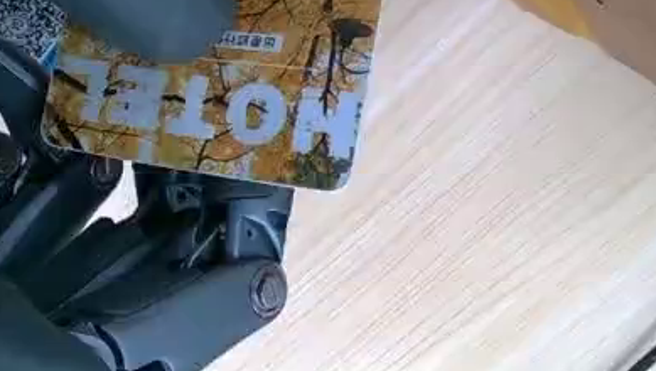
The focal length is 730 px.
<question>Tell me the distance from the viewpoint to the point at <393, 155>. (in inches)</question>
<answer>Its depth is about 9.7 in.</answer>
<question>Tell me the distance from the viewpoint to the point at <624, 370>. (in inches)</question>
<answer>Its depth is about 14.5 in.</answer>
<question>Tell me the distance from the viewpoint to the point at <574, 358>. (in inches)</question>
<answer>Its depth is about 13.7 in.</answer>
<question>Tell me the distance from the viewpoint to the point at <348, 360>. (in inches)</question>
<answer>Its depth is about 11.5 in.</answer>
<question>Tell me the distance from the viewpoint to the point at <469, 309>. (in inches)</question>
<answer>Its depth is about 11.9 in.</answer>
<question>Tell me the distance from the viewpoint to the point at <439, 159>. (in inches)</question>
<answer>Its depth is about 10.0 in.</answer>
